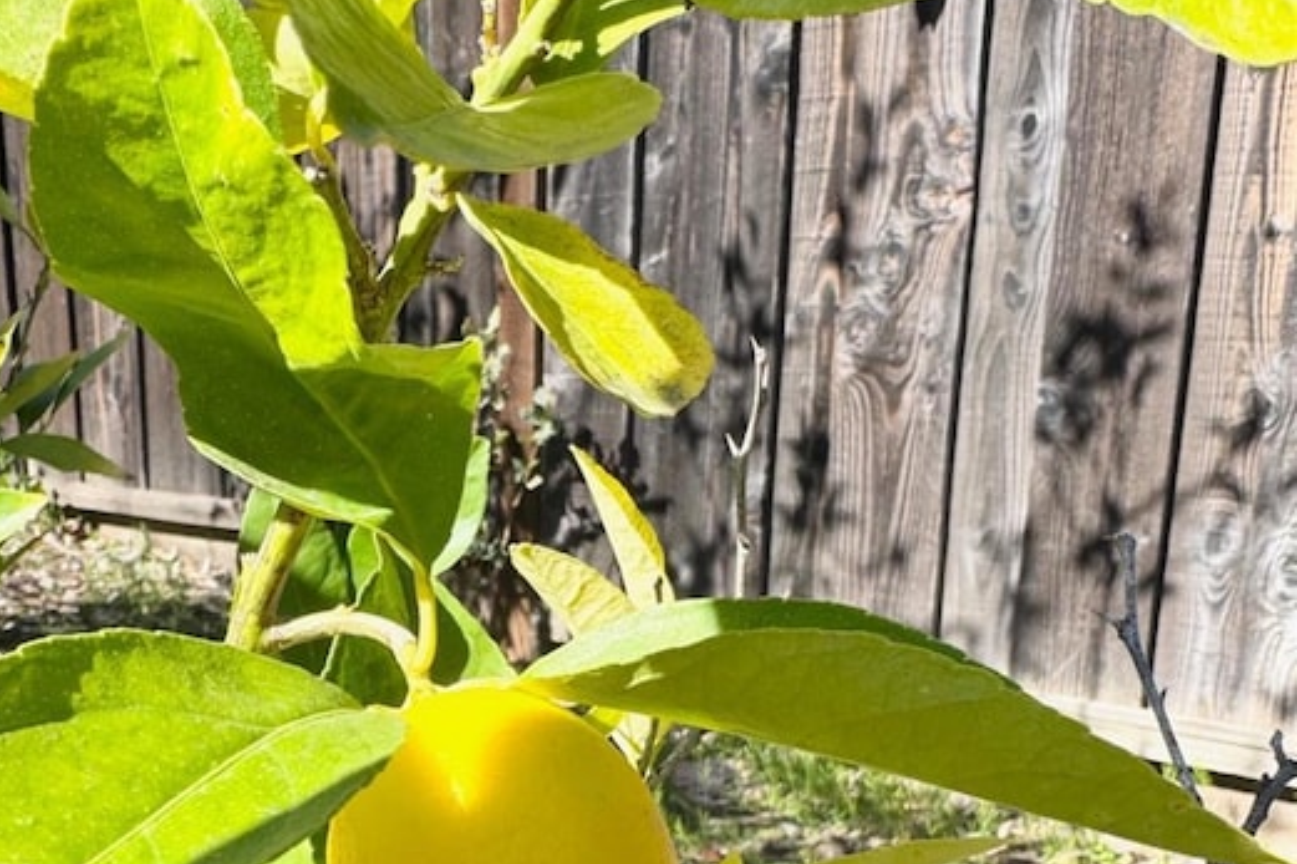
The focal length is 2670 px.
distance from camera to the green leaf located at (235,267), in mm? About 440 mm.
